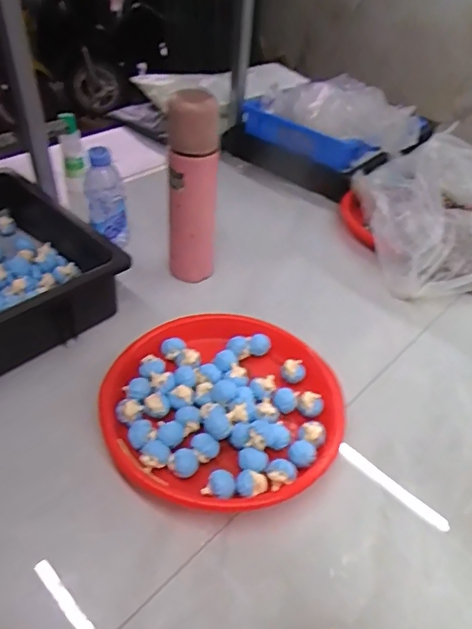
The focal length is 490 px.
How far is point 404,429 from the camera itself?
0.548 m

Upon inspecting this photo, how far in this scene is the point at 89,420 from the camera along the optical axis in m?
0.509

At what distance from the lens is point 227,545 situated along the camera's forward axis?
446 mm

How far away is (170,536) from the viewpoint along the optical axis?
1.459ft

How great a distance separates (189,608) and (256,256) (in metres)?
0.480

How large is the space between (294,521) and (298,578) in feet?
0.161

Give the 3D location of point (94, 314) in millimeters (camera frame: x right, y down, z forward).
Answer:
(-176, 0, 609)

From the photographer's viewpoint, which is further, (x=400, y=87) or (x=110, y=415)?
(x=400, y=87)

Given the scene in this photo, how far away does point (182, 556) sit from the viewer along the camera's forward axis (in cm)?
43.5

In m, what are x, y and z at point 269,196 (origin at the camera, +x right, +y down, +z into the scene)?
(0.062, -0.216, 0.902)

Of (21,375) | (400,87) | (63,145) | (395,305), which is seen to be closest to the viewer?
(21,375)

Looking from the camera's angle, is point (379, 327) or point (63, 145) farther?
point (63, 145)

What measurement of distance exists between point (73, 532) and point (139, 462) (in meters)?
0.082

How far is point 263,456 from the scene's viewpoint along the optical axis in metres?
0.485

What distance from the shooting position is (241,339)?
605mm

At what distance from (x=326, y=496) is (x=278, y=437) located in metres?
0.072

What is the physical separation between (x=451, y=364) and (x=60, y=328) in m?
0.486

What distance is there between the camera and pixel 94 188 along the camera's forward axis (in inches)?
27.57

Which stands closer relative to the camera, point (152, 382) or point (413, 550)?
point (413, 550)

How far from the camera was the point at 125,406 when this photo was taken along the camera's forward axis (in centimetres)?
51.8

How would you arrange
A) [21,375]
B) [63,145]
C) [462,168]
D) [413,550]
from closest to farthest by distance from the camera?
[413,550], [21,375], [462,168], [63,145]

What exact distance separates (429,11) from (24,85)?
68.46 inches

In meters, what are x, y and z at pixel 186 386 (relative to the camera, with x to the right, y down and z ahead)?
(-0.054, 0.079, 0.541)
